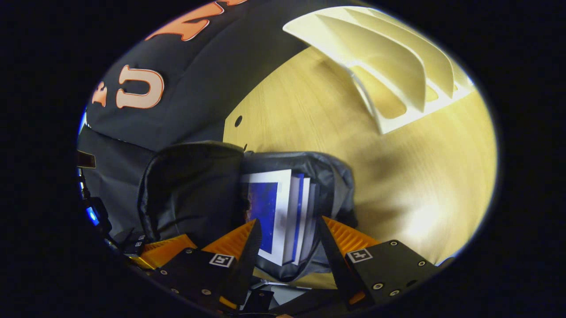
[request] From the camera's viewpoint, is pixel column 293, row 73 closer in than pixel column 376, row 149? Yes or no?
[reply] no
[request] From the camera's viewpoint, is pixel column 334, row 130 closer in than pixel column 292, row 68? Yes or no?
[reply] yes
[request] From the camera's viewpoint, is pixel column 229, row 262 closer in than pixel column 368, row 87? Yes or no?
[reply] yes
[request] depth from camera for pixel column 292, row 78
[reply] It's about 13 inches away.
